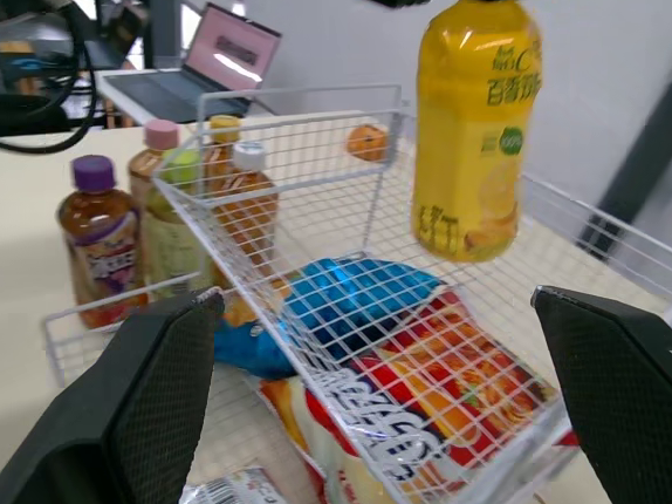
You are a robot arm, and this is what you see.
> Between the spot at <495, 417> and the spot at <626, 389>, which is further from where the shot was taken? Format: JSON
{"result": "spot at <495, 417>"}
> is the laptop at pixel <223, 63> further away than 60cm from cam
Format: JSON
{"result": true}
> Please tell me the depth of the orange toy at pixel <368, 142> as seen from the camera. Report lengths in centimetres. Format: JSON
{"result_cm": 75.6}
